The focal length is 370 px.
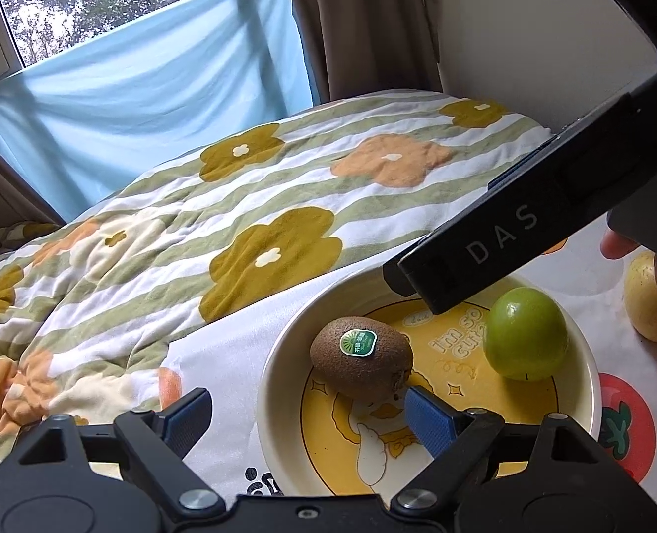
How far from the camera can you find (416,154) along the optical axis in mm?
854

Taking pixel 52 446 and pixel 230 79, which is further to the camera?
pixel 230 79

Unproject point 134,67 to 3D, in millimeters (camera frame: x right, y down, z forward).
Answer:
(-711, -783, 1115)

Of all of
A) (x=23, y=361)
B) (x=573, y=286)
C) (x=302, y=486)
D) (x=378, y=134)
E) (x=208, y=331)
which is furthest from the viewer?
(x=378, y=134)

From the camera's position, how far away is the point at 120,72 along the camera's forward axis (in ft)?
3.60

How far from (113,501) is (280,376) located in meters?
0.17

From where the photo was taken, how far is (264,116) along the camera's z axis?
4.762ft

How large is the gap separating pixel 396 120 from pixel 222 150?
0.53 m

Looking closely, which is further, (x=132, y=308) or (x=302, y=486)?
(x=132, y=308)

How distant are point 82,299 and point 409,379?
78.2cm

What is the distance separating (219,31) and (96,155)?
26.82 inches

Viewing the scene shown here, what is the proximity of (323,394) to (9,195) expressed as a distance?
1524 mm

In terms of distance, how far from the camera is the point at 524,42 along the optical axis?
0.91 meters

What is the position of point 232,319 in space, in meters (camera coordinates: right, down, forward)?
(-0.084, 0.046, 0.315)

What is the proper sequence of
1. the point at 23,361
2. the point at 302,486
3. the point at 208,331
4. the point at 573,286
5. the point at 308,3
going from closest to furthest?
the point at 302,486
the point at 573,286
the point at 208,331
the point at 23,361
the point at 308,3

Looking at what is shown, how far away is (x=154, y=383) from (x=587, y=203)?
562 mm

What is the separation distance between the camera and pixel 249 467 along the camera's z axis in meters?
0.20

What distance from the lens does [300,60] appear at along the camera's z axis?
4.559 ft

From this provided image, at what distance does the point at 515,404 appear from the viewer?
191 mm

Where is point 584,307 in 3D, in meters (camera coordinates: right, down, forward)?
(0.201, 0.026, 0.239)

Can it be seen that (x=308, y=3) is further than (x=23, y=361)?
Yes

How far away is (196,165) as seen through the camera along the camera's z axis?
1053mm

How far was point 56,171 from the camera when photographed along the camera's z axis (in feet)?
3.80
